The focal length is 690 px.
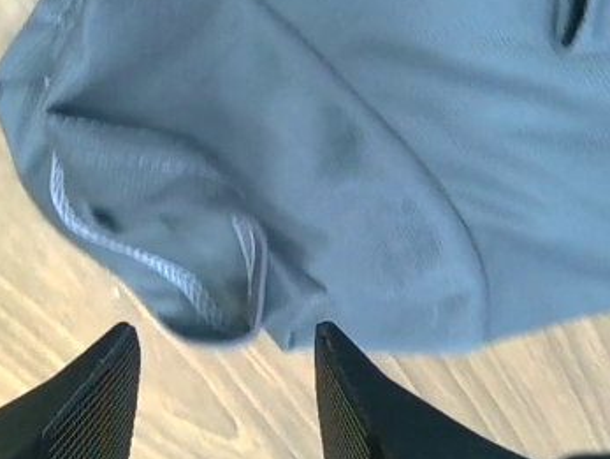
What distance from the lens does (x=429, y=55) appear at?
188mm

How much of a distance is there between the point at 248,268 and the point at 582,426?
166mm

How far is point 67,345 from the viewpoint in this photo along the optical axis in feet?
0.757

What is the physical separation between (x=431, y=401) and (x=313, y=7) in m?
0.156

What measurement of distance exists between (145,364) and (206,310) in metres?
0.047

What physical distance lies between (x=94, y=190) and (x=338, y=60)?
0.239 feet

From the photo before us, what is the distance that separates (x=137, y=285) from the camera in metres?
0.206

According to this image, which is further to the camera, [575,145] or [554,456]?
[554,456]

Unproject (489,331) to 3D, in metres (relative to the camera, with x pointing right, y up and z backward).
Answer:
(0.064, -0.036, -0.247)

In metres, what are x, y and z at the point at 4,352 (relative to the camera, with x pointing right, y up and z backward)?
(-0.104, -0.042, -0.229)

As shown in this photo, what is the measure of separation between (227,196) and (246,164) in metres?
0.014

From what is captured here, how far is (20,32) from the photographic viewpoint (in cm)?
17.1

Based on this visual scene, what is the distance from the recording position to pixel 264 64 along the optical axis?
18.4cm

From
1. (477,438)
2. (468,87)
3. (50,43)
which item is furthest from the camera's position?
(468,87)

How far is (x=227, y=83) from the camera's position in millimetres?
185

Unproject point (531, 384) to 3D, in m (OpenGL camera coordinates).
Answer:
(0.085, -0.058, -0.265)

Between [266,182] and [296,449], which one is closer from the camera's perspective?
[266,182]

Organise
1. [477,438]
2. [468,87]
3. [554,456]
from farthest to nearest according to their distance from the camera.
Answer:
[554,456] > [468,87] > [477,438]

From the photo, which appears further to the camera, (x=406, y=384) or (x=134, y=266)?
(x=406, y=384)

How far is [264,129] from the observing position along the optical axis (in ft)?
0.636

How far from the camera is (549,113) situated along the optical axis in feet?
0.662

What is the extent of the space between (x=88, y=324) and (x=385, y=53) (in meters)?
0.129

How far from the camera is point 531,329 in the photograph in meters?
0.248
